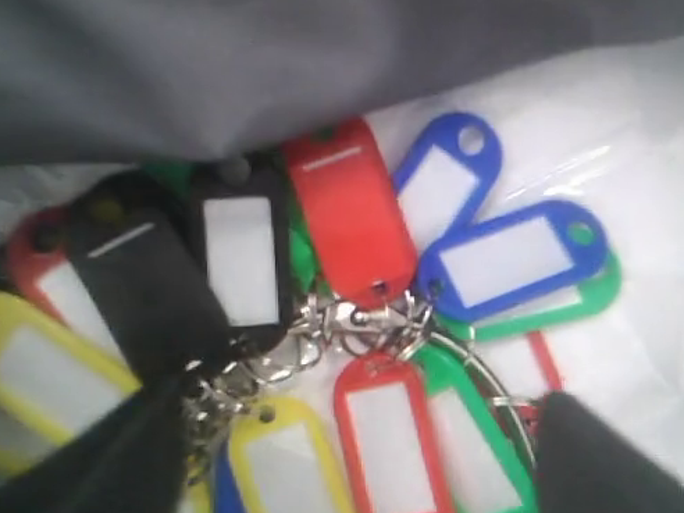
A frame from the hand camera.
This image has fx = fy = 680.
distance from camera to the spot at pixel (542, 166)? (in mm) 165 millimetres
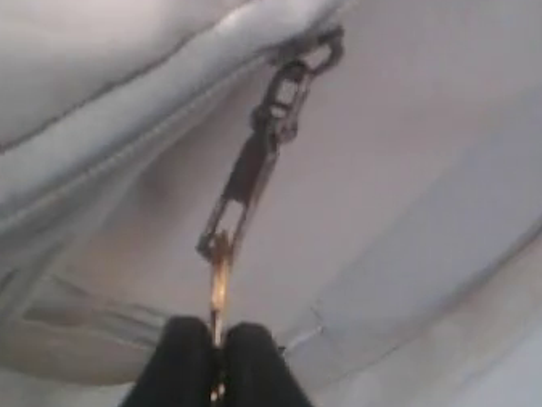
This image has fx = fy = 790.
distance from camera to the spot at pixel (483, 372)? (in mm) 261 millimetres
